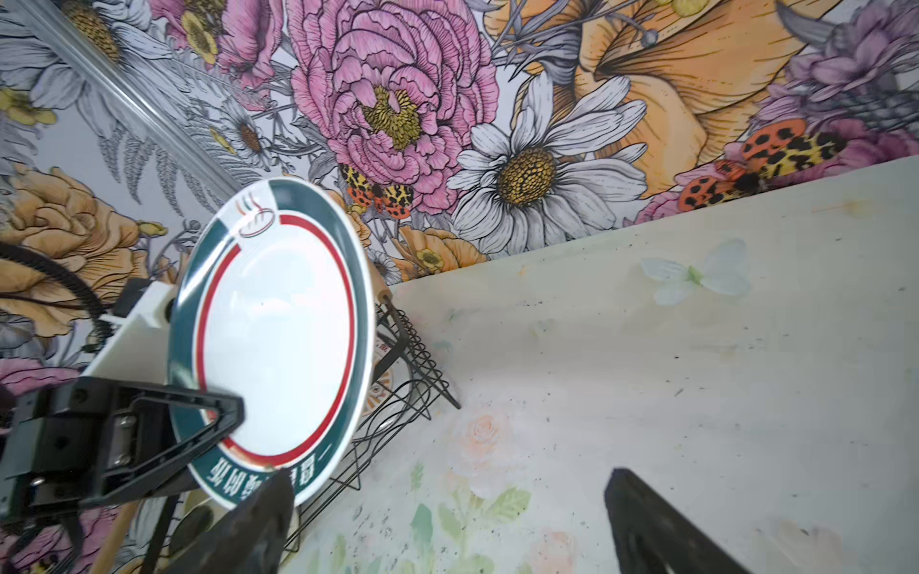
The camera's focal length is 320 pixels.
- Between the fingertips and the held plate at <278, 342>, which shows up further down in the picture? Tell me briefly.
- The fingertips are further down in the picture.
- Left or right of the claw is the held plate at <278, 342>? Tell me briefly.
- Looks like left.
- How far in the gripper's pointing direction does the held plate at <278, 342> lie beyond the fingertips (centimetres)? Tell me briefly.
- About 11 cm along the axis.
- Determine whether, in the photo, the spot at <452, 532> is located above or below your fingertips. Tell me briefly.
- In the photo, the spot at <452, 532> is below the fingertips.
